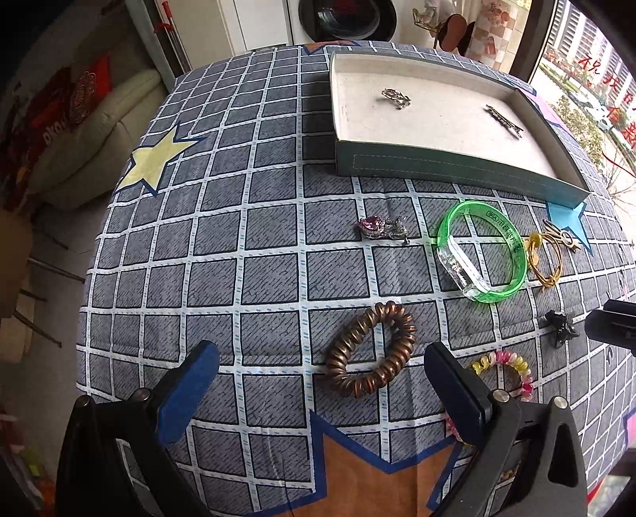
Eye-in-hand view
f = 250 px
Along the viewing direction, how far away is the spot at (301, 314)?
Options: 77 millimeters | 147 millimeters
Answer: 147 millimeters
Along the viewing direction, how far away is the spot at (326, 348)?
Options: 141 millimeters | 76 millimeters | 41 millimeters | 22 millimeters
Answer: 141 millimeters
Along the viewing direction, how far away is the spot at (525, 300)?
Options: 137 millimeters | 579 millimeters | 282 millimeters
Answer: 137 millimeters
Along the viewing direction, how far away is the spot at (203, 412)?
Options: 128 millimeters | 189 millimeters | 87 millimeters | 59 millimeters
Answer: 128 millimeters
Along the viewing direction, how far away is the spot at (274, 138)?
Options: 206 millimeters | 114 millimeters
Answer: 206 millimeters
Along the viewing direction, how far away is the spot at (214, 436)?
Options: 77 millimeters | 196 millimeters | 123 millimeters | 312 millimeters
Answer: 123 millimeters
